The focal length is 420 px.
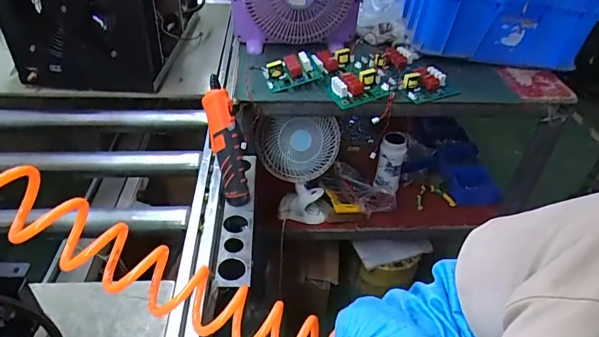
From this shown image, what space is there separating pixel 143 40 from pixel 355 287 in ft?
2.994

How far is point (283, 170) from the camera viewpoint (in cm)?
104.3

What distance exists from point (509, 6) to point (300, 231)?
2.429ft

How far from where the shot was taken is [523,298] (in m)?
0.235

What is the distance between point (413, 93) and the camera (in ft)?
2.912

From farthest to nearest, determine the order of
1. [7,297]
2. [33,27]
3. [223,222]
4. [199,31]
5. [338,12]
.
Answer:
1. [199,31]
2. [338,12]
3. [33,27]
4. [223,222]
5. [7,297]

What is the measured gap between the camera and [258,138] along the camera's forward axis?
39.40 inches

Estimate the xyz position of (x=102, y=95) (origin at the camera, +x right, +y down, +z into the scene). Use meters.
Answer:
(-0.425, -0.158, 0.901)

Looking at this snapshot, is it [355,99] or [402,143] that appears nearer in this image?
[355,99]

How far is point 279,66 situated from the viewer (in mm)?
875

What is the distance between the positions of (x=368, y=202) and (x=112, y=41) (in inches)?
27.84

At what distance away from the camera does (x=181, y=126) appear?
2.899 feet

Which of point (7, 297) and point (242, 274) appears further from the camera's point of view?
point (242, 274)

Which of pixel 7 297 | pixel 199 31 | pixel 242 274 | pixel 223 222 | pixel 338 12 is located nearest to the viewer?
pixel 7 297

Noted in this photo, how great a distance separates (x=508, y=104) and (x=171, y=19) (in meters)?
0.806

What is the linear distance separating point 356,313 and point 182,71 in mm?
815

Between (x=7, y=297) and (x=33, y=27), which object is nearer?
(x=7, y=297)

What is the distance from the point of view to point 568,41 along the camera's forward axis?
98.9 centimetres

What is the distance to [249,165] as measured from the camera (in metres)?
0.786

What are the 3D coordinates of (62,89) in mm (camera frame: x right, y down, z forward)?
(-505, -168, 887)

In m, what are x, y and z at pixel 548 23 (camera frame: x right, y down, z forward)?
(0.575, -0.334, 0.962)

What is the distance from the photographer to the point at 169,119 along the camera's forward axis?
0.868 m

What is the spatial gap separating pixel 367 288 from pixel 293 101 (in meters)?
0.733
